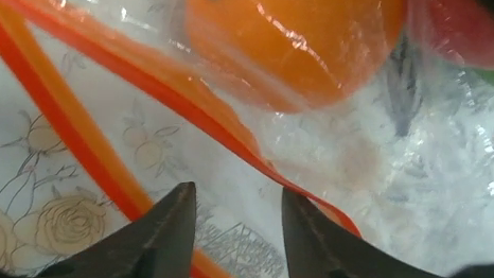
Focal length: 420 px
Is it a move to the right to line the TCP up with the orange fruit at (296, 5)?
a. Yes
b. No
a. Yes
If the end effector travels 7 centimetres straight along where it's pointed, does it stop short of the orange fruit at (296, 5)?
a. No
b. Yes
a. No
